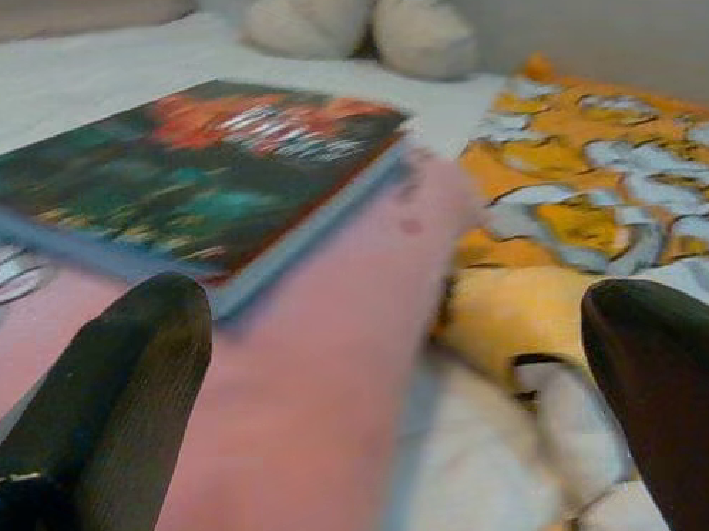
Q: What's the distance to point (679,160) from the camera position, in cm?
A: 82.9 cm
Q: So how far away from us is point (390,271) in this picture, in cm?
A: 29.0 cm
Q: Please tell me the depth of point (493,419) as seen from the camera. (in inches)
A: 13.1 in
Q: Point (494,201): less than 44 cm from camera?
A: No
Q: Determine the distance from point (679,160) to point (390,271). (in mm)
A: 721 mm
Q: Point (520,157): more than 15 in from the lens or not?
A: Yes
